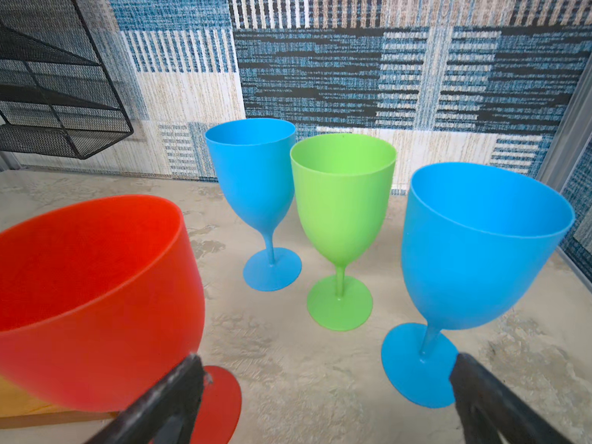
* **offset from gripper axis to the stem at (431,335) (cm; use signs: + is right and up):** (8.8, -8.4)
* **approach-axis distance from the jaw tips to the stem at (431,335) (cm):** 8.9
